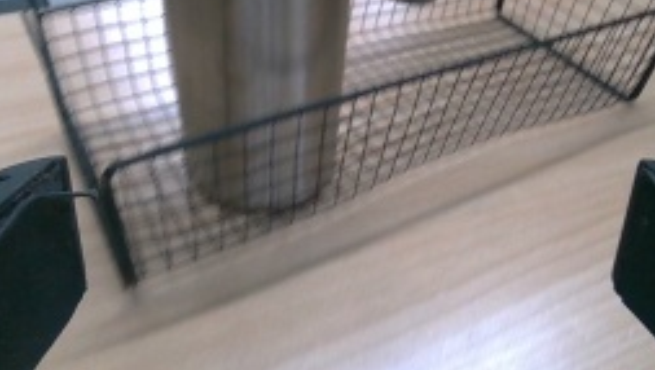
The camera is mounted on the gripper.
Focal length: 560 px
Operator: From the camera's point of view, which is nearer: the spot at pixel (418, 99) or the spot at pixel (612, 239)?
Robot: spot at pixel (612, 239)
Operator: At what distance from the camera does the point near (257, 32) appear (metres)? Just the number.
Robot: 0.229
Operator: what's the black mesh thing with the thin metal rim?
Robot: a wire basket
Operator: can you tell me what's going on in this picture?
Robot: a shiny metal cylinder stands in a black wire mesh basket on a light wood surface, with dark gripper fingers at the left and right edges.
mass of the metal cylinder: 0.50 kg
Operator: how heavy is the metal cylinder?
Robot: 0.50 kg
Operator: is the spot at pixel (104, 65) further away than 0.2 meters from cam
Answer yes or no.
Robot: yes
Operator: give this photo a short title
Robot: wire basket on a wooden table
